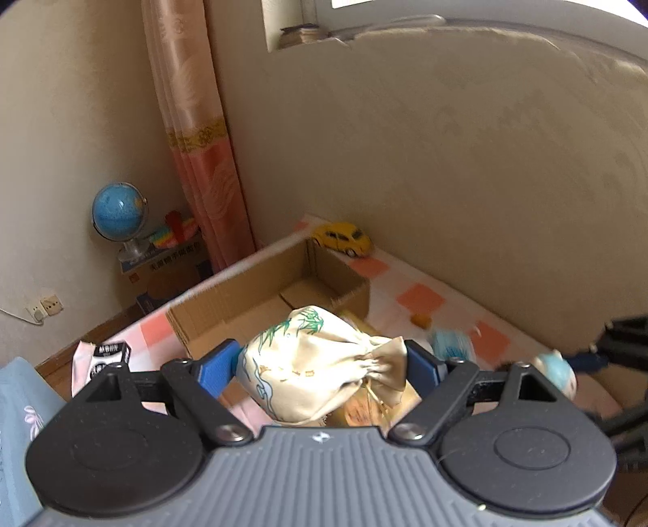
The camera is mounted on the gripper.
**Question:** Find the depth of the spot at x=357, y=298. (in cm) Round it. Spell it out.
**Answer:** Thirty-six centimetres.

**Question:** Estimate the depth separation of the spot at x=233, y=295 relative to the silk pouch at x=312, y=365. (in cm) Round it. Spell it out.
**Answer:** Twenty-eight centimetres.

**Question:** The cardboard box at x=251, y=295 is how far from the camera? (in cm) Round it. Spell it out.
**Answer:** Forty-two centimetres.

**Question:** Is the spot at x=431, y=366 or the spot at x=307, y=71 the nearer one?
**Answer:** The spot at x=431, y=366.

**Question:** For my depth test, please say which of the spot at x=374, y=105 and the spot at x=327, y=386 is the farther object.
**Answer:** The spot at x=374, y=105.

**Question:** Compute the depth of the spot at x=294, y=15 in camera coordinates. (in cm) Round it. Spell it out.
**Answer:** Forty-six centimetres.

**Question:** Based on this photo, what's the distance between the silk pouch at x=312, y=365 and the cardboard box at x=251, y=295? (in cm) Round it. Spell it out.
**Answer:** Thirty-two centimetres.

